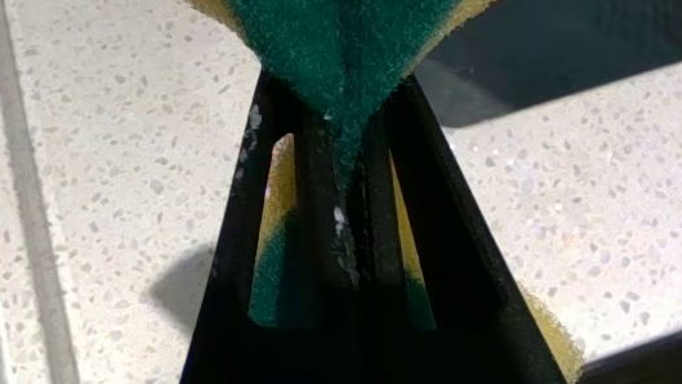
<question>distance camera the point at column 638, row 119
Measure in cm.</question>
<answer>34.8</answer>
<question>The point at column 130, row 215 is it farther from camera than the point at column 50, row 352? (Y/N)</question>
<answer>Y</answer>
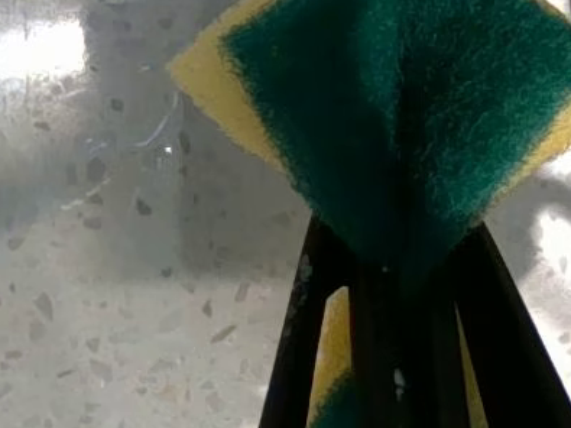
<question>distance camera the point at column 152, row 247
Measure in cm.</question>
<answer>17.9</answer>
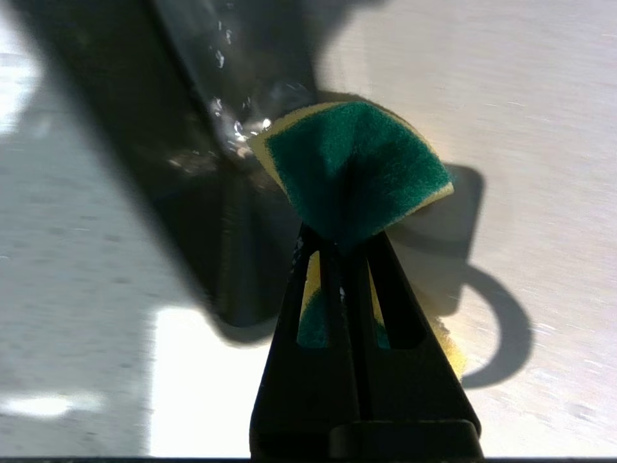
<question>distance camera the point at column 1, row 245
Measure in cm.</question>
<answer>15.9</answer>
